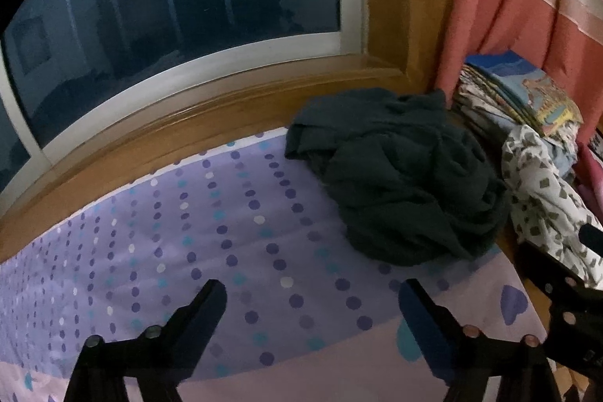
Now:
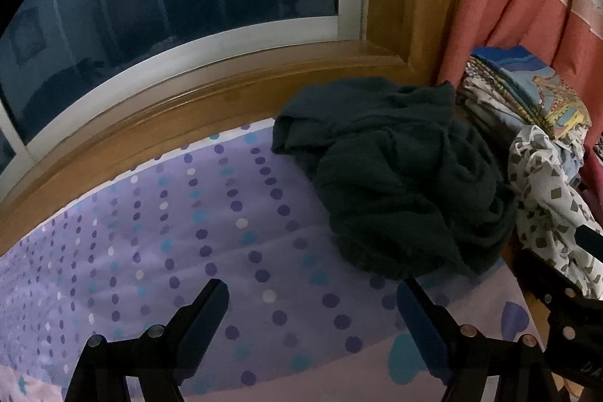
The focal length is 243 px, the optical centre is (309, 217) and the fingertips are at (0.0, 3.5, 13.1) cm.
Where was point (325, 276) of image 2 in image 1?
[337, 264]
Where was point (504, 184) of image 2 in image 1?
[497, 179]
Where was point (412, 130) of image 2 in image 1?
[410, 133]
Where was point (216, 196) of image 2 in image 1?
[235, 196]
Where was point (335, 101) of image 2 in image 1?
[341, 110]
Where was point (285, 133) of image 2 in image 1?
[297, 140]
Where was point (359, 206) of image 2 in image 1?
[365, 201]
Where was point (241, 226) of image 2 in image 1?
[259, 222]
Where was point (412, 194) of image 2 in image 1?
[412, 189]
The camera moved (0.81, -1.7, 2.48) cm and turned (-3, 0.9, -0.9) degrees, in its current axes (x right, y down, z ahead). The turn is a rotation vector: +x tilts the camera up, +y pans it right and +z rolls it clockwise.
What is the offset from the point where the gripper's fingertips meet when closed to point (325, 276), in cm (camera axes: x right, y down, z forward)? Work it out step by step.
In image 1: (337, 264)
Lens distortion: small
Without the rotation = (337, 264) rotated by (3, -0.9, 0.9) degrees = (332, 251)
Shift in y = 251 - 276 = -25 px
Pixels from centre = 251 - 217 = 34 px
Depth = (focal length × move down - pixels from centre × move ahead) / shift = (243 × (-1.7) - 34 × 2.48) / (-25) = (-413.1 - 84.32) / (-25) = -497.42 / (-25) = 19.9 cm
Right of the camera ≈ 1.3 cm
Down from the camera ≈ 5.0 cm
Offset = (right, down, depth) - fingertips = (1.3, 5.0, 19.9) - (0.0, 3.5, 13.1) = (1.3, 1.5, 6.8) cm
Would closing now pinch that exact spot? no
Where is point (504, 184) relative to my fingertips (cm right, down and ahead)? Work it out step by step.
In image 1: (497, 179)
Lens distortion: too large to triangulate
Depth by eye ≈ 18.1 cm
Right of the camera ≈ 19.2 cm
Down from the camera ≈ -3.2 cm
Offset = (right, down, depth) - fingertips = (19.2, -3.2, 18.1) - (0.0, 3.5, 13.1) = (19.2, -6.7, 5.0) cm
Would closing now pinch that exact spot? no
